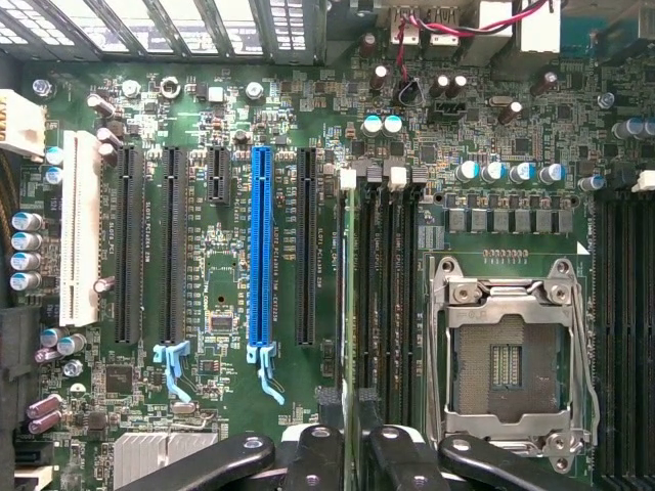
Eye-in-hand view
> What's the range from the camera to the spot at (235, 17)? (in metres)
0.159 m from the camera.
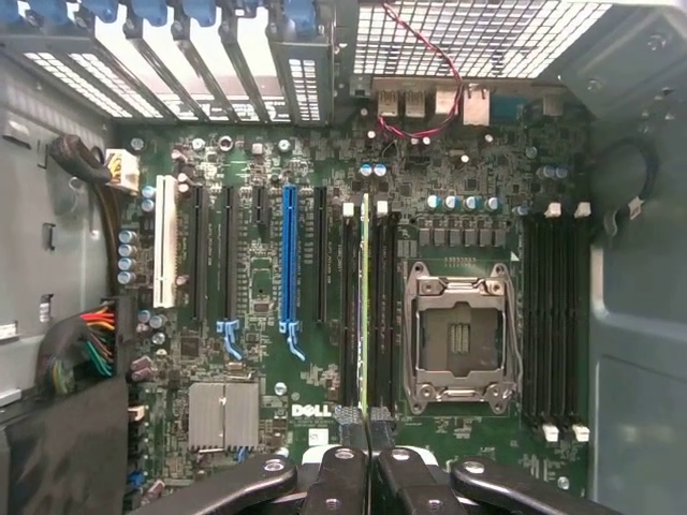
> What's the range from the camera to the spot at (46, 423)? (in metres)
0.190 m from the camera.
